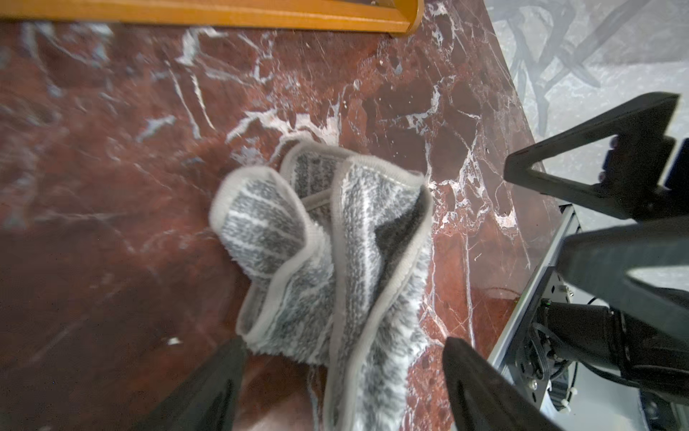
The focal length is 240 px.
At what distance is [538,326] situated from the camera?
295mm

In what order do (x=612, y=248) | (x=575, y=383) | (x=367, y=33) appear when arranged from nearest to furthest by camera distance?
(x=612, y=248), (x=367, y=33), (x=575, y=383)

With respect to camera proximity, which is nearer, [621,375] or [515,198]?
[621,375]

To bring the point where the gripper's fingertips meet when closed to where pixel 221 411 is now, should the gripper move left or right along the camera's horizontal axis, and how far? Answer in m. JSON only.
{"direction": "left", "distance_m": 0.042}

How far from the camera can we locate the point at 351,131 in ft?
0.67

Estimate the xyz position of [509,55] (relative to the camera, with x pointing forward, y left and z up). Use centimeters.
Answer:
(48.4, -33.4, 29.9)

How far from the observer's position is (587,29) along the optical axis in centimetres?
40.9

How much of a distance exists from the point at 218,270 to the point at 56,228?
6.5 centimetres

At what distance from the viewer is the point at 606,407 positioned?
1.300ft

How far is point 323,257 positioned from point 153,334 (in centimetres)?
8.7

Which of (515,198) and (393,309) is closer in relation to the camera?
(393,309)

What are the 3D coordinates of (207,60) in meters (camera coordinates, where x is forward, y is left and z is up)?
(0.149, 0.084, 0.089)

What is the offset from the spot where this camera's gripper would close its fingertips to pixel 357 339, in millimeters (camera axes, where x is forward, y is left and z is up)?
(23, -7, -7)

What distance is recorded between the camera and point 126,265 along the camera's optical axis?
0.11 metres

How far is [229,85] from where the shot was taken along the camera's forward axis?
0.15 metres

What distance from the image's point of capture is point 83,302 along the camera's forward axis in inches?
4.03

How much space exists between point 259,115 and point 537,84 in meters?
0.57

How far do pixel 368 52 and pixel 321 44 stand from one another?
0.179 ft

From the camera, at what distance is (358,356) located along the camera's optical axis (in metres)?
0.12

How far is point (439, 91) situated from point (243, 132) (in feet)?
0.81

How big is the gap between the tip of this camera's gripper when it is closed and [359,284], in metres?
0.03

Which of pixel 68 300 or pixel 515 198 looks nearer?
pixel 68 300

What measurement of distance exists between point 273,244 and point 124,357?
0.08m

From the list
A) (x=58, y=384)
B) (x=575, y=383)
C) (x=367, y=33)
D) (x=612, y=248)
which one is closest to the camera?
(x=612, y=248)

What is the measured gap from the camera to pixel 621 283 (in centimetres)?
7.7

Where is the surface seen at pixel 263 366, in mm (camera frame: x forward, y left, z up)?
(137, 45, -81)

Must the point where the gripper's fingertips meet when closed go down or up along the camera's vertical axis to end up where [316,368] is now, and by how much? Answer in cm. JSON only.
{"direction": "down", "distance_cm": 4.1}
